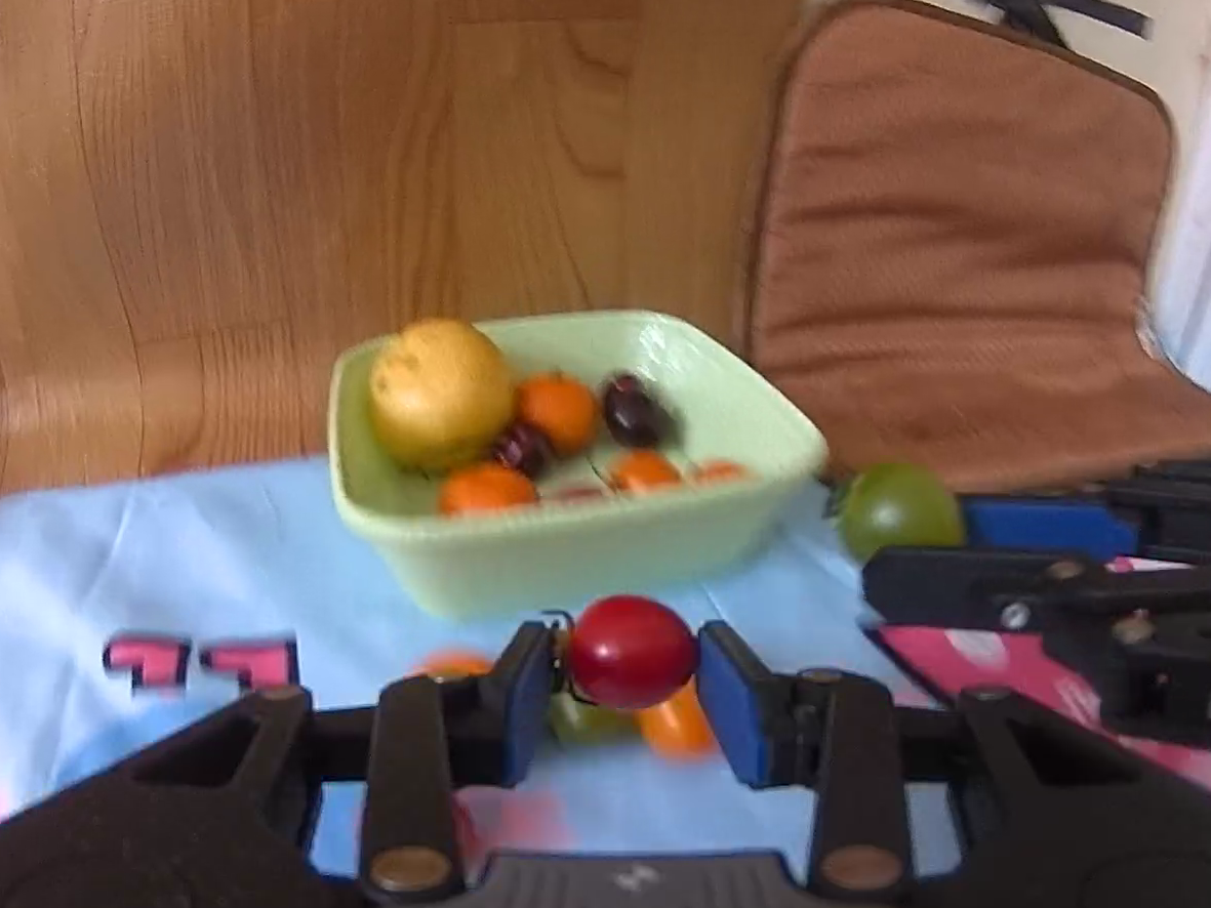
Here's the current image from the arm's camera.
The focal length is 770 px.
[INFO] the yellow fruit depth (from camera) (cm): 30.3
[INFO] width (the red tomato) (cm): 2.6
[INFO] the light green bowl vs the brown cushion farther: brown cushion
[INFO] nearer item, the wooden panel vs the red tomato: red tomato
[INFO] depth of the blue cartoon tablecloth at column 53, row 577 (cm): 24.7
